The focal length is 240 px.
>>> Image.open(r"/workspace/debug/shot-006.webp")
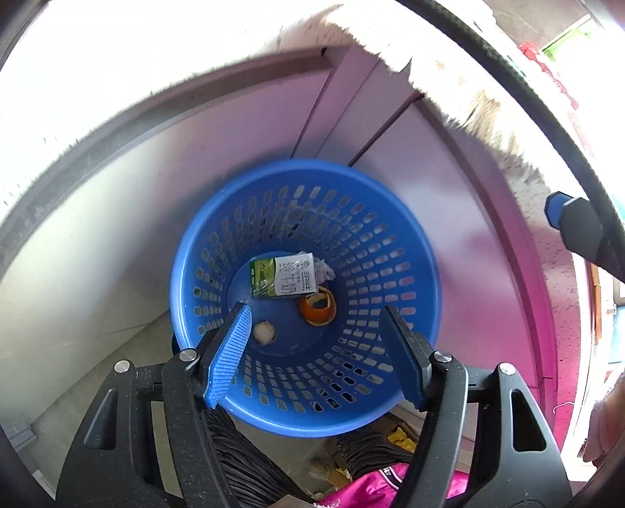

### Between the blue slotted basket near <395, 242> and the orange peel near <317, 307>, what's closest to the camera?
the blue slotted basket

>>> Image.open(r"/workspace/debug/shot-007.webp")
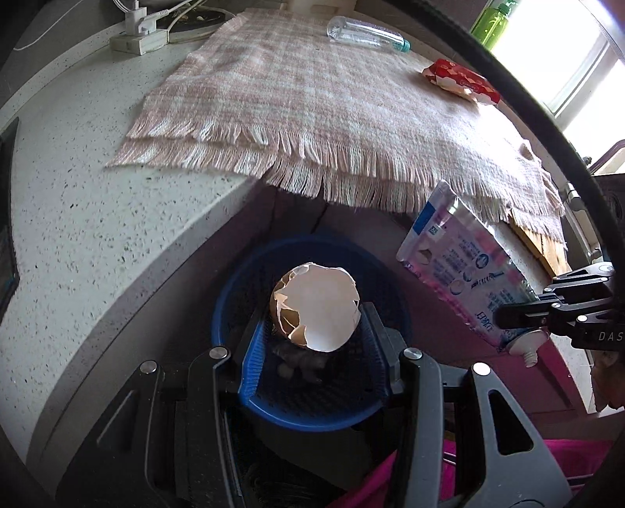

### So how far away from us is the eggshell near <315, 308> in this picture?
10.5 cm

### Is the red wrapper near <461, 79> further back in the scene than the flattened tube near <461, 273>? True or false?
true

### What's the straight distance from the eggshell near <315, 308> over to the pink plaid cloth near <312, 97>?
18.4 cm

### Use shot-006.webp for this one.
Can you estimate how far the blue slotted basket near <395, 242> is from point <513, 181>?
16.5 cm

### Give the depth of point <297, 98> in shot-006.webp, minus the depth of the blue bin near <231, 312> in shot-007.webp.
-12.9 cm

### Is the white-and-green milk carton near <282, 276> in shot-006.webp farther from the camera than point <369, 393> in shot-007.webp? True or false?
true

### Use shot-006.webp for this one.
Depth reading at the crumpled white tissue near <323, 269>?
41.8 cm

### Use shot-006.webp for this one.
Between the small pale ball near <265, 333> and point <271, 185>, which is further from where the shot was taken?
the small pale ball near <265, 333>

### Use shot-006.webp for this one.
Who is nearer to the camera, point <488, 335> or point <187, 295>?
point <187, 295>

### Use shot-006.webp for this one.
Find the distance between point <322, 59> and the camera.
14.0 cm

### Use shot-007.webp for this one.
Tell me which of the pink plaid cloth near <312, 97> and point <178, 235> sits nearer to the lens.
point <178, 235>

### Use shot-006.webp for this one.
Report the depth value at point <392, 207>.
24.1 cm

